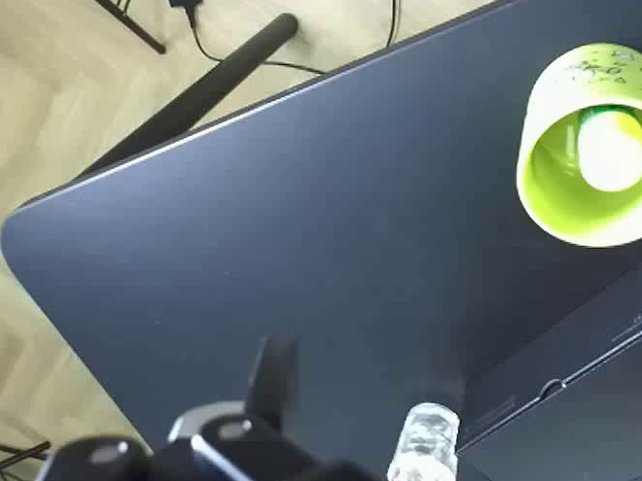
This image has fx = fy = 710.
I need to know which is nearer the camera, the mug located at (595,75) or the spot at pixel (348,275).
the mug located at (595,75)
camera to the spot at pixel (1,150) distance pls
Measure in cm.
about 162.3 cm
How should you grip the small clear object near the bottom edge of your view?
Gently, by its sides
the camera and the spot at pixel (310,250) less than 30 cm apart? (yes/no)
no
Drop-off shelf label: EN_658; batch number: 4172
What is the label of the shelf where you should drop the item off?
EN_658
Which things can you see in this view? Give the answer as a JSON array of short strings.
["dark tabletop", "yellow-green cup", "white, yellow and green object in the cup", "small clear object", "black box-like object", "black table leg", "cable", "wooden floor", "gripper"]
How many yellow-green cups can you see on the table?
One
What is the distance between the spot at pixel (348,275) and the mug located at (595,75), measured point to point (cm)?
about 25.6 cm
